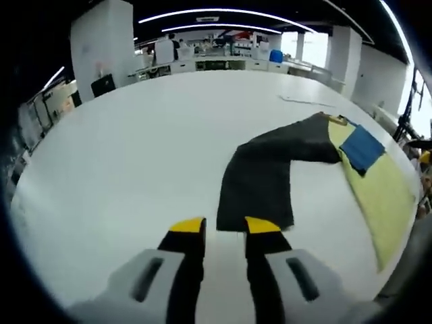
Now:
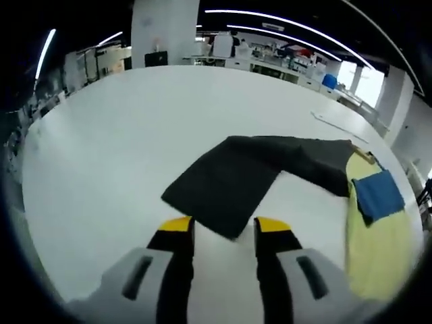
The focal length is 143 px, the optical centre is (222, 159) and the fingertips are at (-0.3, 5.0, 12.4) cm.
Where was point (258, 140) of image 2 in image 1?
[260, 142]
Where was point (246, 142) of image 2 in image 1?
[252, 149]
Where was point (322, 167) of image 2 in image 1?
[315, 146]
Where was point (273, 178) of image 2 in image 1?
[287, 170]
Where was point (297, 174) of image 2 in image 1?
[300, 159]
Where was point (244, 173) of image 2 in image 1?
[266, 176]
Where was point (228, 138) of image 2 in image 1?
[237, 149]
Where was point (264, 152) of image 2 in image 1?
[271, 150]
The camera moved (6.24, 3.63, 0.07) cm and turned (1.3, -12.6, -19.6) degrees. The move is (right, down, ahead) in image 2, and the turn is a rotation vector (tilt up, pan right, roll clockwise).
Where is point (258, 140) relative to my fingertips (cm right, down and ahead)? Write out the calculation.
Same point in image 1: (260, 142)
Lens distortion: small
Without the rotation = (260, 142) rotated by (-1.3, 12.6, 19.6) degrees = (299, 164)
Disparity in x = 299 - 258 = 41 px
Pixels from centre = 299 - 222 = 77 px
Depth = (focal length × move right - pixels from centre × move ahead) / disparity = (143 × 6.24 - 77 × 0.07) / 41 = (892.32 - 5.39) / 41 = 886.93 / 41 = 21.6 cm
Right of the camera ≈ 5.6 cm
Down from the camera ≈ -3.1 cm
Offset = (right, down, depth) - fingertips = (5.6, -3.1, 21.6) - (-0.3, 5.0, 12.4) = (5.9, -8.1, 9.2) cm
Would closing now pinch that exact spot? no
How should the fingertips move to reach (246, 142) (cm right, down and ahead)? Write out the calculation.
Same point in image 1: (252, 149)
Lens distortion: small
Without the rotation = (252, 149) rotated by (-1.3, 12.6, 19.6) degrees = (288, 169)
Disparity in x = 288 - 246 = 42 px
Pixels from centre = 288 - 222 = 66 px
Depth = (focal length × move right - pixels from centre × move ahead) / disparity = (143 × 6.24 - 66 × 0.07) / 42 = (892.32 - 4.62) / 42 = 887.7 / 42 = 21.1 cm
Right of the camera = (x - centre x) × depth / focal length = (246 - 222) × 21.1 / 143 = 3.5 cm
Down from the camera = (y - centre y) × depth / focal length = (142 - 159) × 21.1 / 143 = -2.5 cm
Offset = (right, down, depth) - fingertips = (3.5, -2.5, 21.1) - (-0.3, 5.0, 12.4) = (3.8, -7.5, 8.7) cm
Would closing now pinch that exact spot? no
